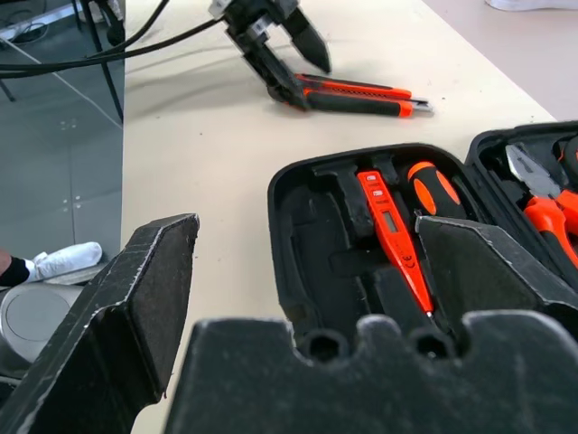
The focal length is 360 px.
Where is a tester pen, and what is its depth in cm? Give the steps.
Location: (392, 240)
Edges: (382, 248), (410, 234)
Size in pixels = sqrt((410 - 382)^2 + (248 - 234)^2) = 31 px
Real size ≈ 1.9 cm
Depth = focal length * real size / size in pixels = 360 * 1.9 / 31 = 22.1 cm
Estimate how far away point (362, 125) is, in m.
0.312
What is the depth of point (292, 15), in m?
0.312
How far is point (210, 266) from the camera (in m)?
0.230
